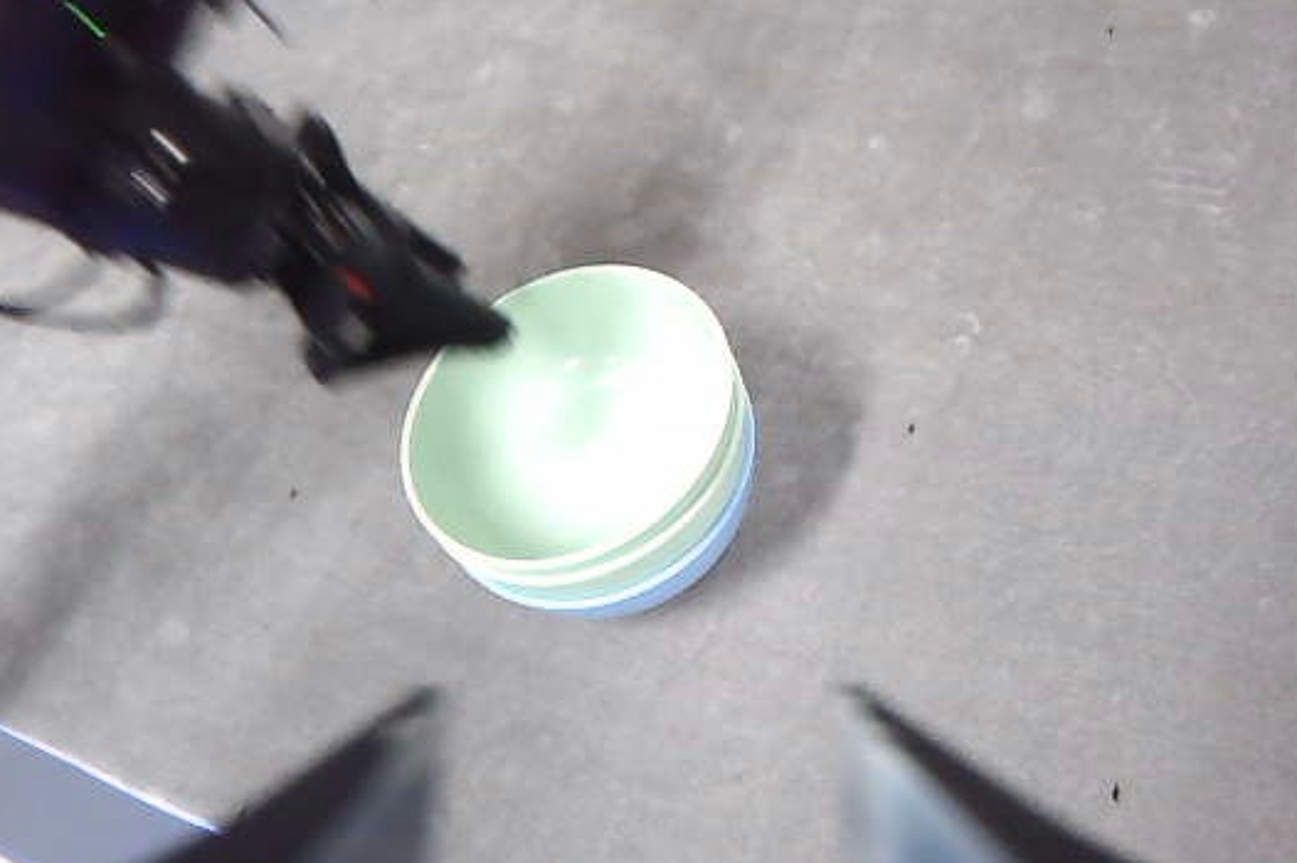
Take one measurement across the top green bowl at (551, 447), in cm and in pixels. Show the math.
Actual span ≈ 13.5 cm
Edges: (440, 540), (699, 301)
Span in the image = √((699 - 440)² + (540 - 301)²) = 352 px
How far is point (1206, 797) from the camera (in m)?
0.38
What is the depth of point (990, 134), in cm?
52.9
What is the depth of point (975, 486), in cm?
44.9
